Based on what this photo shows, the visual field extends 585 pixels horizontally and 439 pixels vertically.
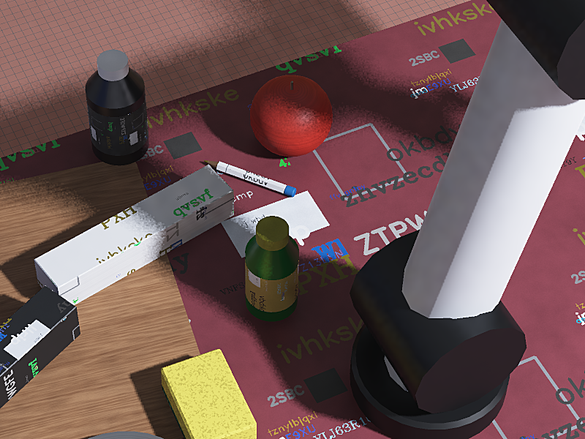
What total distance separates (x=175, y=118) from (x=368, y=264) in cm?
36.8

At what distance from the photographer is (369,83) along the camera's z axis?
1.68 metres

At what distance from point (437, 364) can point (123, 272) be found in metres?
0.35

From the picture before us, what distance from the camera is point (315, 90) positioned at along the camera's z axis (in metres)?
1.58

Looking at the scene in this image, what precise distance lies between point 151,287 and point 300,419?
0.20 m

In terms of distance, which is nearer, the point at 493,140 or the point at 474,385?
the point at 493,140

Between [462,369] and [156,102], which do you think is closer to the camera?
[462,369]

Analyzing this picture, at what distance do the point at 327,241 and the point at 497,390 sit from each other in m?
0.24

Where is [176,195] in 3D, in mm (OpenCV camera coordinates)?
(-112, -23, 1528)

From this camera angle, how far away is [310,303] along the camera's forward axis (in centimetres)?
149.9

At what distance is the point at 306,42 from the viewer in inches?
102.87

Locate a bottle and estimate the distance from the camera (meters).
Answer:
(271, 271), 1.426 meters

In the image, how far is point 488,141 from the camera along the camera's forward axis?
1.19 m

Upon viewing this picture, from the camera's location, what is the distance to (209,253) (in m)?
1.53

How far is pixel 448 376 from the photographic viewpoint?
1.33 meters

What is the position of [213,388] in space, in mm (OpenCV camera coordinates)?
(-70, 149, 1396)

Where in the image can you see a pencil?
[253, 178]

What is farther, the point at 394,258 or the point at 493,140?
the point at 394,258

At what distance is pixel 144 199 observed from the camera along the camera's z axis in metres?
1.52
